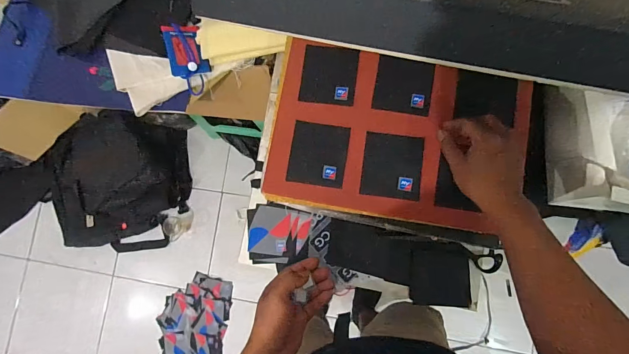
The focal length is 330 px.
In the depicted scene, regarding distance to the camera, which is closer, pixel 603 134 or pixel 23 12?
pixel 603 134

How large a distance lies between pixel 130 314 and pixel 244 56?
1.246 meters

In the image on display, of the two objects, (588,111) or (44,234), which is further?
(44,234)

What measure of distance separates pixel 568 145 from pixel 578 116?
4.6 cm

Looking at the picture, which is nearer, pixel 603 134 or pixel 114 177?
pixel 603 134

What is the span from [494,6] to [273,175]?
1.207 ft

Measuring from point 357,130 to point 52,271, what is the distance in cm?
149.3

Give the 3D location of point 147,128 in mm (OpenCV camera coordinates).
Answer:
(-661, -192, 1296)

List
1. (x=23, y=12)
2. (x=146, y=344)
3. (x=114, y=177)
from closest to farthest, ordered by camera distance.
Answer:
(x=23, y=12) → (x=114, y=177) → (x=146, y=344)

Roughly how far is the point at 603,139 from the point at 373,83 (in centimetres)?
32.9

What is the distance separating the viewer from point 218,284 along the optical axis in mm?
1265

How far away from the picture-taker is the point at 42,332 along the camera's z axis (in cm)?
136.8

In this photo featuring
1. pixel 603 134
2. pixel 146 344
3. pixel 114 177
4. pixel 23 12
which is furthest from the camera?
pixel 146 344

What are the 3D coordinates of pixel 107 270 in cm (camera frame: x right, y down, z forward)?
(-83.7, 37.7, 132.5)

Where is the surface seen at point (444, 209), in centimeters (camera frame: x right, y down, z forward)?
(19.6, 4.9, 49.4)

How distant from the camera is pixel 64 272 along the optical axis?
136.3 centimetres

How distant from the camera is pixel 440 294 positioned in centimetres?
60.9

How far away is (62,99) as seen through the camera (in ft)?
2.809

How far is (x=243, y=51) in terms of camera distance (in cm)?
67.8

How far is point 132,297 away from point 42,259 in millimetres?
373

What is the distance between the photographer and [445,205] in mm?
494

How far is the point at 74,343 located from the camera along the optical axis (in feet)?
4.553

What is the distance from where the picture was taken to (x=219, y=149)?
1.335m
